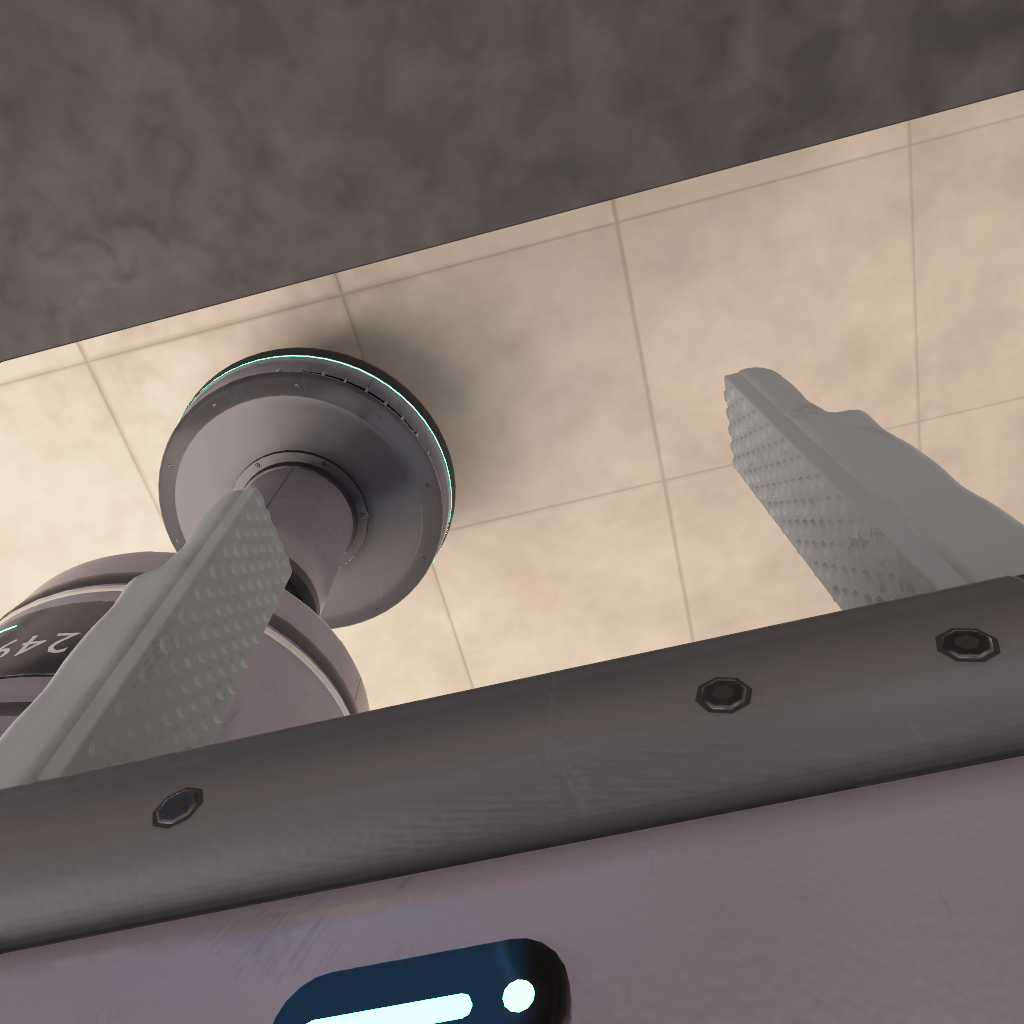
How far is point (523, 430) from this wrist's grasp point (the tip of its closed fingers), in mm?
1180

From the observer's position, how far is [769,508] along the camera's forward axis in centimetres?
15.9

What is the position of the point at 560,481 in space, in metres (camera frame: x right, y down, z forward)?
(0.087, -0.055, 1.398)

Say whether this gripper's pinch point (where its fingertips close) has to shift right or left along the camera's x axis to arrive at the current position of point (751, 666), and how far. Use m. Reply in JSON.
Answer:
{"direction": "right", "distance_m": 0.025}

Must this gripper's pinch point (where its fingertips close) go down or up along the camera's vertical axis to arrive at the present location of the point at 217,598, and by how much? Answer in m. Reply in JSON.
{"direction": "down", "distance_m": 0.025}

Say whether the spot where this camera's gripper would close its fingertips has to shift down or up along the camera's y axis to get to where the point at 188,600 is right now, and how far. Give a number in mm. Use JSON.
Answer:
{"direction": "down", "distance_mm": 24}

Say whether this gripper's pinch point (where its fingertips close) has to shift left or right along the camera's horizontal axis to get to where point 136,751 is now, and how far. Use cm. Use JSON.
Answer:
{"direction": "left", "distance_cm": 5.3}

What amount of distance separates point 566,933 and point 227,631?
0.118m

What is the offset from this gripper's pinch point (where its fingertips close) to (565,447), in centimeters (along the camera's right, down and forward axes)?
(9.8, -10.5, 118.6)

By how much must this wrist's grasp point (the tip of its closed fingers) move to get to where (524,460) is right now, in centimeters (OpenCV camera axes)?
(2.6, -8.3, 119.5)

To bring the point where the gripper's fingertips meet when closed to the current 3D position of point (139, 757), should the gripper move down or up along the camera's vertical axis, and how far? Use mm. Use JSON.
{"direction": "down", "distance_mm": 45}

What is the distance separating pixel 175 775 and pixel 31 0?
59.4cm

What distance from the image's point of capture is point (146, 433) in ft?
4.437

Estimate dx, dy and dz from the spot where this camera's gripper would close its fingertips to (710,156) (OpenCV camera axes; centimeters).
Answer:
(13.7, -23.1, 33.8)

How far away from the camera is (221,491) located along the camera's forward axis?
110.7 cm

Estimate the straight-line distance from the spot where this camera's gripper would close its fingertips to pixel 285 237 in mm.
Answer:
429

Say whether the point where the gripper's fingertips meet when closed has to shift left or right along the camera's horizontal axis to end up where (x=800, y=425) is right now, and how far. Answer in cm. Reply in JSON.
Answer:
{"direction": "right", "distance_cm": 5.5}

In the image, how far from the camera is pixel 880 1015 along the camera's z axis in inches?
1.64

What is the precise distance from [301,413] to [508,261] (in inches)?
16.76

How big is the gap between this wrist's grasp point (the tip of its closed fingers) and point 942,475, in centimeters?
9.8
